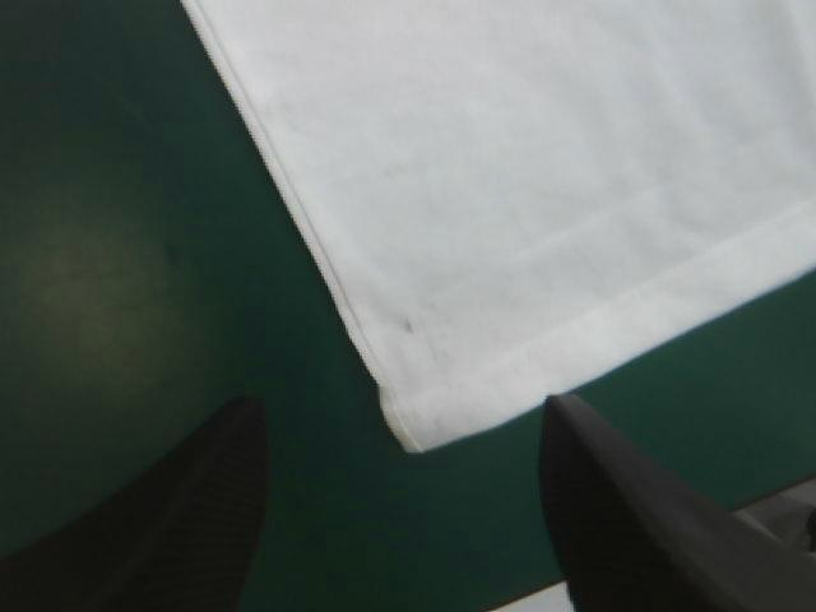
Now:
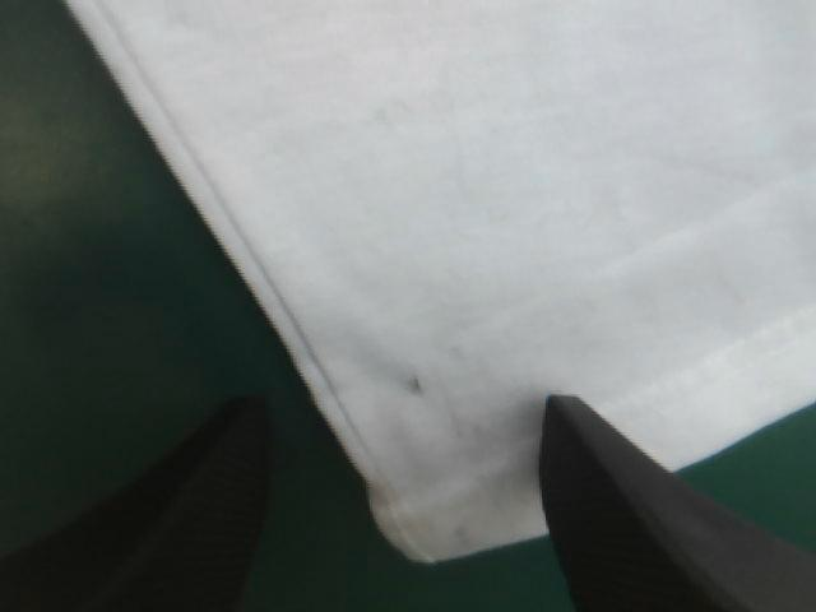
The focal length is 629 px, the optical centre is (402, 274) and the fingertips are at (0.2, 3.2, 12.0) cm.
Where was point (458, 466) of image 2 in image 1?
[434, 378]
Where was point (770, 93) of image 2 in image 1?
[599, 157]
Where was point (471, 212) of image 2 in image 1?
[437, 223]
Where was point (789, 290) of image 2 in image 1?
[636, 272]
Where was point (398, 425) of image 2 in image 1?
[398, 350]
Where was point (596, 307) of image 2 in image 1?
[513, 279]
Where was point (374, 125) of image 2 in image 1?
[383, 177]
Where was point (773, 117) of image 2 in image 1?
[603, 167]
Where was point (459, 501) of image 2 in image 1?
[435, 400]
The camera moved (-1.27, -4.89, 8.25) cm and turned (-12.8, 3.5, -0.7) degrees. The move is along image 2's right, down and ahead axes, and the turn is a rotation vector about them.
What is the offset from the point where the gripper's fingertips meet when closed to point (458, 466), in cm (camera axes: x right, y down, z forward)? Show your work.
Same point in image 1: (434, 378)
Lens distortion: small
With the camera's turn undone = (434, 378) rotated by (12.8, -3.5, 0.7) degrees = (395, 237)
Disparity in y = 237 − 466 = -229 px
Pixels from centre = 237 − 274 = -37 px
Depth = (focal length × move down − pixels from centre × move ahead) ÷ disparity = (629 × (-4.89) − (-37) × 8.25) ÷ (-229) = (-3075.81 − (-305.25)) ÷ (-229) = -2770.56 ÷ (-229) = 12.1 cm
Right of the camera = (x − centre x) × depth ÷ focal length = (458 − 402) × 12.1 ÷ 629 = 1.1 cm
Down from the camera = (y − centre y) × depth ÷ focal length = (466 − 274) × 12.1 ÷ 629 = 3.7 cm
Offset = (right, down, depth) − fingertips = (1.1, 3.7, 12.1) − (0.2, 3.2, 12.0) = (0.9, 0.5, 0.1) cm
Between the fingers? yes
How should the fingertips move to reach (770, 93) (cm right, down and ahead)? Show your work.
Same point in image 1: (599, 157)
Lens distortion: small
With the camera's turn undone = (599, 157) rotated by (12.8, -3.5, 0.7) degrees = (572, 9)
Disparity in x = 572 − 770 = -198 px
Pixels from centre = 572 − 402 = 170 px
Depth = (focal length × move right − pixels from centre × move ahead) ÷ disparity = (629 × (-1.27) − 170 × 8.25) ÷ (-198) = (-798.83 − 1402.5) ÷ (-198) = -2201.33 ÷ (-198) = 11.1 cm
Right of the camera = (x − centre x) × depth ÷ focal length = (770 − 402) × 11.1 ÷ 629 = 6.5 cm
Down from the camera = (y − centre y) × depth ÷ focal length = (93 − 274) × 11.1 ÷ 629 = -3.2 cm
Offset = (right, down, depth) − fingertips = (6.5, -3.2, 11.1) − (0.2, 3.2, 12.0) = (6.3, -6.4, -0.9) cm
Between the fingers? no
